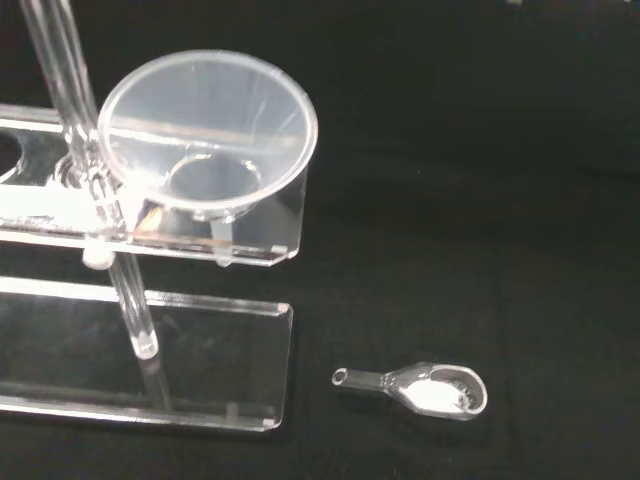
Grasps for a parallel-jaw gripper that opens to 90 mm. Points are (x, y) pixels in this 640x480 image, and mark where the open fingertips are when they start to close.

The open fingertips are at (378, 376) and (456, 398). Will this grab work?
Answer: No

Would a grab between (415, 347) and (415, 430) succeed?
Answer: Yes

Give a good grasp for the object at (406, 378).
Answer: [[417, 433], [439, 349]]

